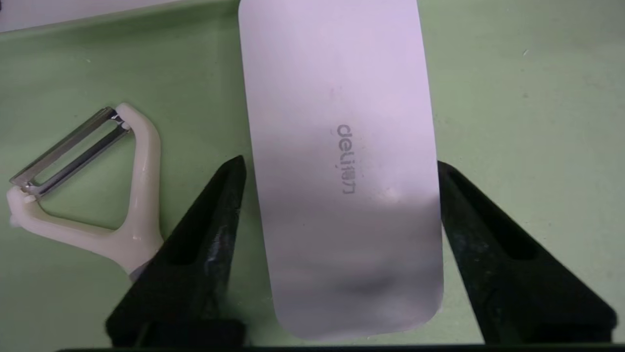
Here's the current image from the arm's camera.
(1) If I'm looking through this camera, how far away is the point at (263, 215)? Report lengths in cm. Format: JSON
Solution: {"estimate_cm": 10.4}
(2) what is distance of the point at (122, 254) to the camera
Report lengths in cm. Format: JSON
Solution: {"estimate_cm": 12.4}
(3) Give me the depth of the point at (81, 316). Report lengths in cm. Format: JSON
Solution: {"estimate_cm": 13.6}
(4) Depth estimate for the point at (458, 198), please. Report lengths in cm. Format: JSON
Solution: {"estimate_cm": 9.7}
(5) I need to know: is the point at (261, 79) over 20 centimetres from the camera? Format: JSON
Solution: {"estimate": false}
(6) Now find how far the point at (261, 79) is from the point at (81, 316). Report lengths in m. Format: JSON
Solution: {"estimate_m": 0.129}
